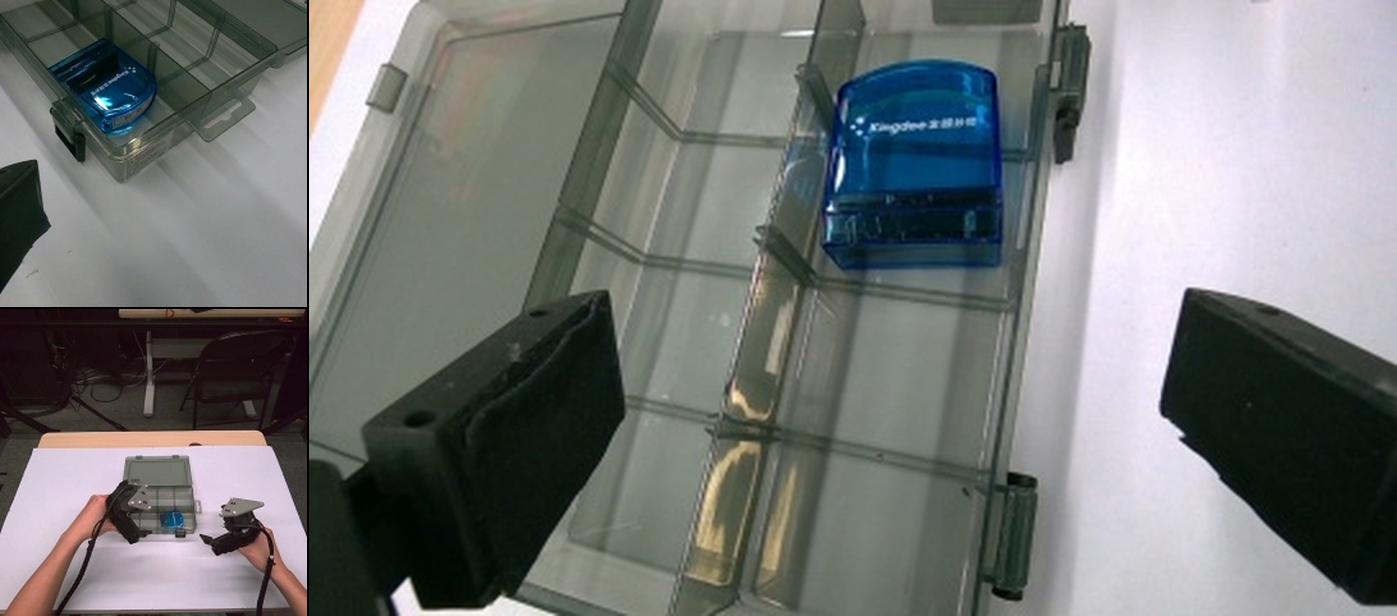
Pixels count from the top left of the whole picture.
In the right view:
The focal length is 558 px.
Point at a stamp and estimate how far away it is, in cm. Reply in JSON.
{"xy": [915, 163], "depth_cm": 15.7}
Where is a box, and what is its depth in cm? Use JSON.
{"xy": [695, 319], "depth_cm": 18.4}
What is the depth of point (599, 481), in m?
0.18
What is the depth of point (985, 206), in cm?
14.9
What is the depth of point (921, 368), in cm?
16.4
